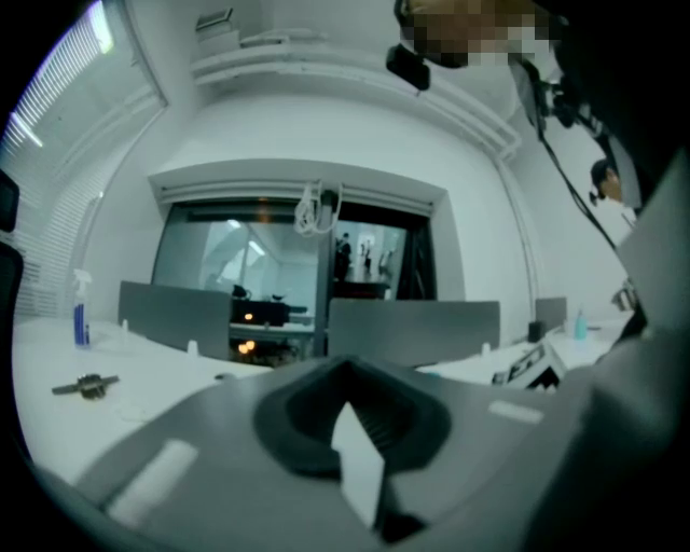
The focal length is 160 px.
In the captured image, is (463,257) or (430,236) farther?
(430,236)

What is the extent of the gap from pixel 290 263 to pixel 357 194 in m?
0.683

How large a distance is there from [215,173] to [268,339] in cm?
121.4

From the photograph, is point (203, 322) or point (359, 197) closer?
point (203, 322)

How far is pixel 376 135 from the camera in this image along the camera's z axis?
943 millimetres

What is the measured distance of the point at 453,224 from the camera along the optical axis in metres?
0.908

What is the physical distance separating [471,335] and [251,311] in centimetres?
135.5

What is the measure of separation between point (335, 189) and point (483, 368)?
1232 mm

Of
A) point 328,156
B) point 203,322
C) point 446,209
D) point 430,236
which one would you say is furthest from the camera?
point 430,236

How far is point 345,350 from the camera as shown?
0.497 metres

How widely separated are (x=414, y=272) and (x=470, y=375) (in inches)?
36.33

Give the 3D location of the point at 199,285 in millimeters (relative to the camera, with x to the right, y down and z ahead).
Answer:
(-1194, 69, 1052)

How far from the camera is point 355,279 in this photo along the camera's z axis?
128.8 centimetres

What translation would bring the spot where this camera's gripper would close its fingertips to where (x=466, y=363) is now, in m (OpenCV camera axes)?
(0.464, 0.292, 0.398)

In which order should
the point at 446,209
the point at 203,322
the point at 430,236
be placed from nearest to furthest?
the point at 203,322 → the point at 446,209 → the point at 430,236

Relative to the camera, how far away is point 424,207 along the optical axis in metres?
1.088

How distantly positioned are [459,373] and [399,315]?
298mm

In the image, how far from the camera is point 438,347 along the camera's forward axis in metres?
0.535

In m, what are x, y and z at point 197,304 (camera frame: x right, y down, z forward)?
(-0.545, 0.102, 0.465)

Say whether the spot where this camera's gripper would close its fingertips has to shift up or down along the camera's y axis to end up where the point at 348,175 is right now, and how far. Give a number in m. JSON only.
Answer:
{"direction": "up", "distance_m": 0.677}

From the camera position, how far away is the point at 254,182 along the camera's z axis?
876 mm

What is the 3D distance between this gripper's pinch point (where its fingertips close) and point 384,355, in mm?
469

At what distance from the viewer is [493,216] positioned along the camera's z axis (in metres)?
1.030

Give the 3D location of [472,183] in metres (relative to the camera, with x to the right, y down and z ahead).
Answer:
(1.067, -0.789, 1.055)

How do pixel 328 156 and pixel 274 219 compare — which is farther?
pixel 274 219

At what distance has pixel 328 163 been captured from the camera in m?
0.813

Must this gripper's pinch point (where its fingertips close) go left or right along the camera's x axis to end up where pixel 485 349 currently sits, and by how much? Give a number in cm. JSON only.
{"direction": "right", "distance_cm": 60.7}
